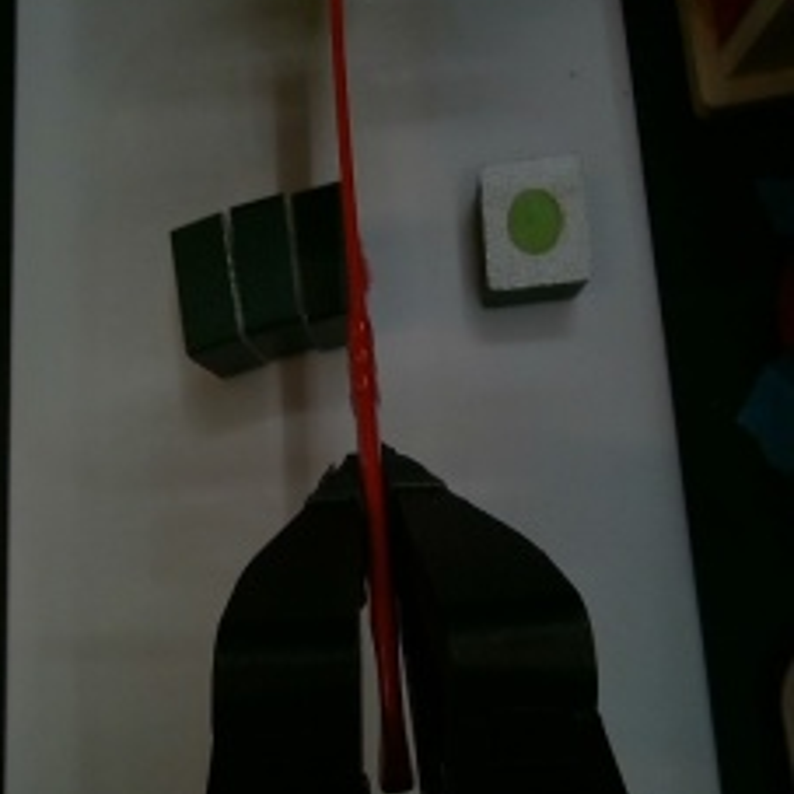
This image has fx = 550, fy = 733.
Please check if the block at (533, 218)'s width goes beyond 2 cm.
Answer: yes
